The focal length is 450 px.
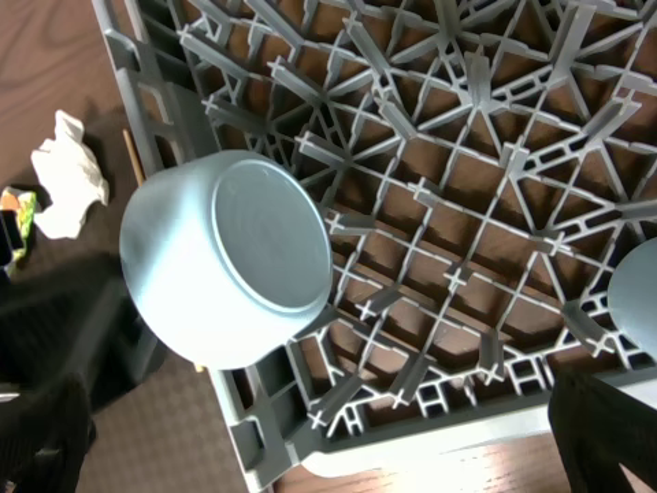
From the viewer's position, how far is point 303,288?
0.733ft

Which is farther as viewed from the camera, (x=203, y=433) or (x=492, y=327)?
(x=203, y=433)

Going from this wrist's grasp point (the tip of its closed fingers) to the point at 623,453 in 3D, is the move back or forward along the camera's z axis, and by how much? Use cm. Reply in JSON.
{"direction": "back", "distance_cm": 3.2}

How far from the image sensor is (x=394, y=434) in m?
0.325

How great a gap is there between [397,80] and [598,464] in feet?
0.972

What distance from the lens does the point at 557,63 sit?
27.5cm

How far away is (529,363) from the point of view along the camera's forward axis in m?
0.303

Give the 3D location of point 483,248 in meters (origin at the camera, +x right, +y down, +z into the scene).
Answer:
(0.110, 0.001, 0.314)

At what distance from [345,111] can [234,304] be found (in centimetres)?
20.3

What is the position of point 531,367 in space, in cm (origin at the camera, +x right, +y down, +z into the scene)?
(13.8, 8.2, 30.2)

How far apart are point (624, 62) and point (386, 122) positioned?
153 millimetres

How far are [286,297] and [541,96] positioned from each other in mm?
216

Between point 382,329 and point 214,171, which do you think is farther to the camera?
point 382,329

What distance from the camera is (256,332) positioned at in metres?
0.206

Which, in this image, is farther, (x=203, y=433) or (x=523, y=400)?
(x=203, y=433)

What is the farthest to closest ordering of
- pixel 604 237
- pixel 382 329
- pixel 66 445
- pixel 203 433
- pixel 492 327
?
pixel 203 433 → pixel 382 329 → pixel 492 327 → pixel 604 237 → pixel 66 445

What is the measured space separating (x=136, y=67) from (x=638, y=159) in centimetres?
34.8

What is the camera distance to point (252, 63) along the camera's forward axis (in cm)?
37.3

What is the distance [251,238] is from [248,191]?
2.5 cm

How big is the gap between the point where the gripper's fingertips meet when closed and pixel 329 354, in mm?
265

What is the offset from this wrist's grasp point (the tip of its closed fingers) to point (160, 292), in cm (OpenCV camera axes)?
(-7.4, -1.4, 10.3)

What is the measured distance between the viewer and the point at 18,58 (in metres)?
0.483

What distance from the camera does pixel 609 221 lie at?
0.278 m

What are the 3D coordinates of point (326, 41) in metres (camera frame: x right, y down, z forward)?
(-0.002, -0.162, 0.351)

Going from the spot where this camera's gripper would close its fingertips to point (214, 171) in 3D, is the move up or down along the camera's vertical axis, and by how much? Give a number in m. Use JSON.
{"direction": "up", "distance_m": 0.069}

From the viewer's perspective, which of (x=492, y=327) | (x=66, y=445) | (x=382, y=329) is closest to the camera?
(x=66, y=445)

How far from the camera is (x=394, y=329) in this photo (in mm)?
343
